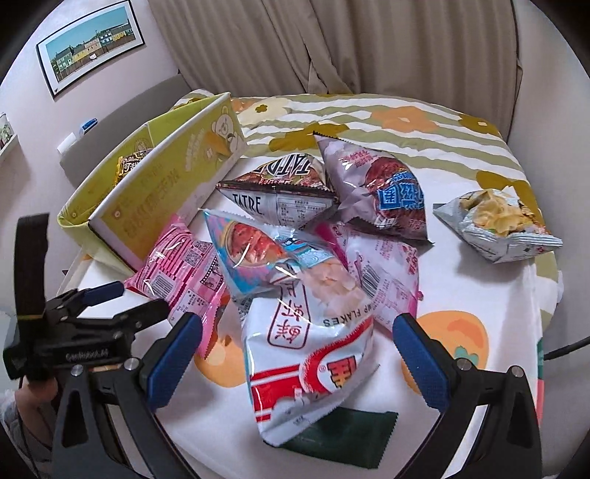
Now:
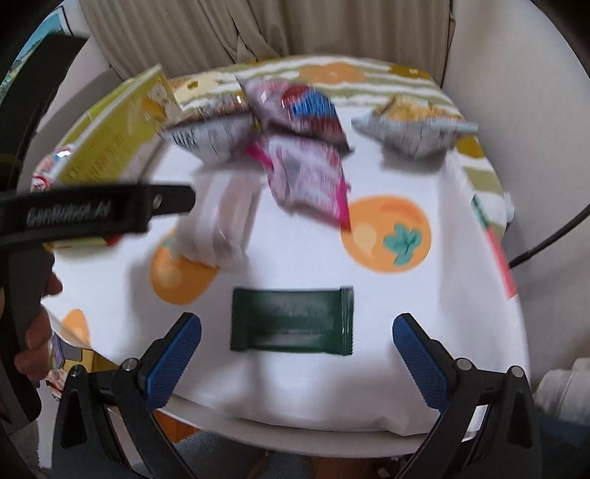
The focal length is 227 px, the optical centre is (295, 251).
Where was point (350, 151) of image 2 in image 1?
[429, 244]
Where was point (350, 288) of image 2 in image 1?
[395, 414]
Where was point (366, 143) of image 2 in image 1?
[446, 235]
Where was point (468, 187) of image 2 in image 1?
[538, 324]
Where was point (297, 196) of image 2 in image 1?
[370, 316]
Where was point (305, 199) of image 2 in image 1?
[375, 317]
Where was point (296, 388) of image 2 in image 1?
out of view
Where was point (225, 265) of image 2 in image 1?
hidden
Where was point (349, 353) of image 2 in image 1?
[375, 467]
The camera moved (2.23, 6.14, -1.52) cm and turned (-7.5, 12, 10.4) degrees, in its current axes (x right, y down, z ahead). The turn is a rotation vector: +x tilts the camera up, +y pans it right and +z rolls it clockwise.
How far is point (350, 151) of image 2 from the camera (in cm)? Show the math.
Same point in image 1: (429, 244)
Lens distortion: too large to triangulate
Depth ≈ 24.0 cm
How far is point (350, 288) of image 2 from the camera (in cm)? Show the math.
Same point in image 1: (395, 414)
Lens distortion: too large to triangulate
Depth ≈ 16.8 cm
